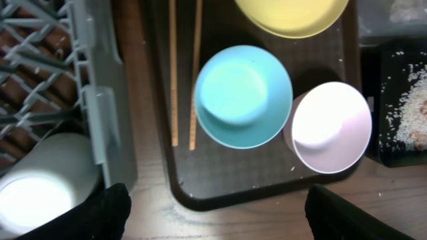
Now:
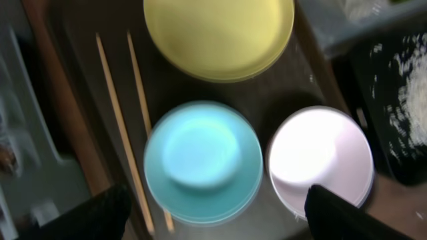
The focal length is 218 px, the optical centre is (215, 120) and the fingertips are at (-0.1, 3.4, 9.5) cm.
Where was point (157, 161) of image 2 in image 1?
[199, 89]
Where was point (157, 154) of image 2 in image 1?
[201, 82]
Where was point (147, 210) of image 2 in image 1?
[176, 128]
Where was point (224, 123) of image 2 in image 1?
[266, 71]
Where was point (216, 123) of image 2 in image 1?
[258, 70]
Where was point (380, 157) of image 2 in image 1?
[373, 141]
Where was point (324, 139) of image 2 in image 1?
[336, 115]
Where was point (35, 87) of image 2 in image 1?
out of view
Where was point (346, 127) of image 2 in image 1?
[360, 107]
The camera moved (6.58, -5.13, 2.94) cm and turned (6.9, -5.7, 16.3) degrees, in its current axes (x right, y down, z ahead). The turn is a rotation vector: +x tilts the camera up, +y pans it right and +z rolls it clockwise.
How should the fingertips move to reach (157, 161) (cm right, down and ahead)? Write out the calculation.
In image 1: (199, 89)
Lens distortion: small
With the camera's turn undone = (199, 89) rotated by (-6.9, 5.7, -16.3) degrees = (216, 118)
Parallax in x = 216 − 157 = 59 px
Pixels from centre = 216 − 215 = 1 px
Depth = (focal length × move right − pixels from centre × move ahead) / parallax = (218 × 6.58 − 1 × 2.94) / 59 = (1434.44 − 2.94) / 59 = 1431.5 / 59 = 24.3 cm
Right of the camera = (x − centre x) × depth / focal length = (157 − 215) × 24.3 / 218 = -6.5 cm
Down from the camera = (y − centre y) × depth / focal length = (161 − 120) × 24.3 / 218 = 4.6 cm
Offset = (right, down, depth) − fingertips = (-6.5, 4.6, 24.3) − (-0.1, 3.4, 9.5) = (-6.4, 1.2, 14.8) cm
Would closing now pinch that exact spot? no
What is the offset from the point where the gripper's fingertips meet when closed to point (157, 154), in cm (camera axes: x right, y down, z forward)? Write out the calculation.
In image 1: (201, 82)
Lens distortion: small
With the camera's turn undone = (201, 82) rotated by (-6.9, 5.7, -16.3) degrees = (216, 111)
Parallax in x = 216 − 157 = 59 px
Pixels from centre = 216 − 215 = 1 px
Depth = (focal length × move right − pixels from centre × move ahead) / parallax = (218 × 6.58 − 1 × 2.94) / 59 = (1434.44 − 2.94) / 59 = 1431.5 / 59 = 24.3 cm
Right of the camera = (x − centre x) × depth / focal length = (157 − 215) × 24.3 / 218 = -6.5 cm
Down from the camera = (y − centre y) × depth / focal length = (154 − 120) × 24.3 / 218 = 3.8 cm
Offset = (right, down, depth) − fingertips = (-6.5, 3.8, 24.3) − (-0.1, 3.4, 9.5) = (-6.4, 0.4, 14.8) cm
Would closing now pinch that exact spot? no
